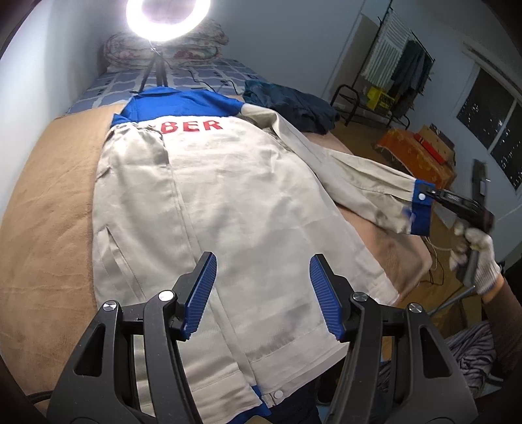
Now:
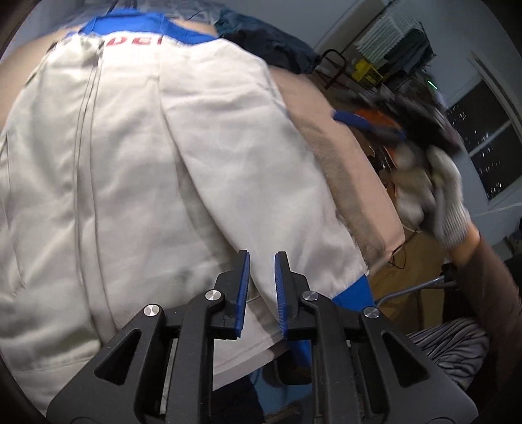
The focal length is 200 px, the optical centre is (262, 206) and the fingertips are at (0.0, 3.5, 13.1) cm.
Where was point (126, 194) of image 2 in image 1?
[234, 271]
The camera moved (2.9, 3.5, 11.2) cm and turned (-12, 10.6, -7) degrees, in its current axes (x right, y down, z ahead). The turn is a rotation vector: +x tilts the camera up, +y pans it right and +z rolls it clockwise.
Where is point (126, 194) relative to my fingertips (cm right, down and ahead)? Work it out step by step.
In image 1: (234, 271)
Lens distortion: too large to triangulate
Depth ≈ 14.5 cm
Right of the camera ≈ -11.9 cm
Down from the camera ≈ -1.0 cm
Offset = (right, down, depth) - fingertips = (-11.9, -1.0, 14.5) - (0.0, 3.5, 13.1) = (-11.9, -4.5, 1.4) cm
Would closing now pinch that exact spot? no
